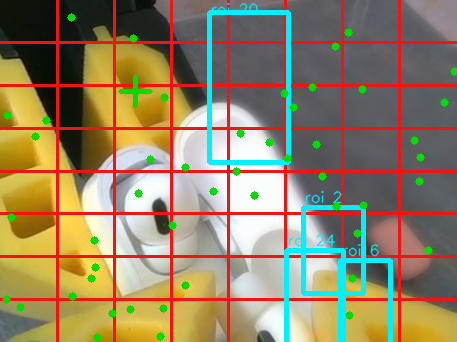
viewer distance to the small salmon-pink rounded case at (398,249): 44.6 cm
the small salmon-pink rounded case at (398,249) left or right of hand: right
